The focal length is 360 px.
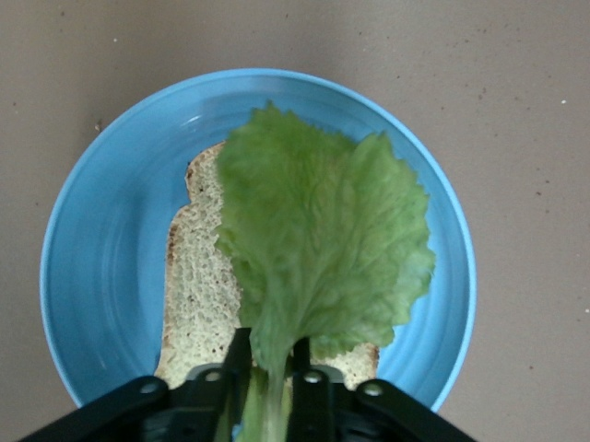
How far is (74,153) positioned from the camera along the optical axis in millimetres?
183

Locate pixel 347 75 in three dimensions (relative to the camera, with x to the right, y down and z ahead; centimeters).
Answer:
(2.5, -7.4, 17.9)

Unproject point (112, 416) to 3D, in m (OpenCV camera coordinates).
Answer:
(-0.051, 0.054, 0.098)

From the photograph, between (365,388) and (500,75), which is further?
(500,75)

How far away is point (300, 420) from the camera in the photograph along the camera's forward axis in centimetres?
9.1

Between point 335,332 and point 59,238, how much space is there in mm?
129

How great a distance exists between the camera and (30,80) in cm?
18.2

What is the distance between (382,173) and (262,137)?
0.154 feet

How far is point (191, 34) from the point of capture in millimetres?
178

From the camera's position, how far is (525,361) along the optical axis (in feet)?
0.61

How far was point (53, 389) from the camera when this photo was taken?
19.0cm

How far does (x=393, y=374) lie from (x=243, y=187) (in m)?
0.12

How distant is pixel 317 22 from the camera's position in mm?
177

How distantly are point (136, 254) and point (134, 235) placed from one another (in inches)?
0.40

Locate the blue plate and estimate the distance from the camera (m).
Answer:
(101, 276), 0.171 m

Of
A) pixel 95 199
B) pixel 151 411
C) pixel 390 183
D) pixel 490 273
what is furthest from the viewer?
pixel 490 273

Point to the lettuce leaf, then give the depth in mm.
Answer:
(324,249), 132 mm

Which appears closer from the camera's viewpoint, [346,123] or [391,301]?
[391,301]

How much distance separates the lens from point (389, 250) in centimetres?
13.7
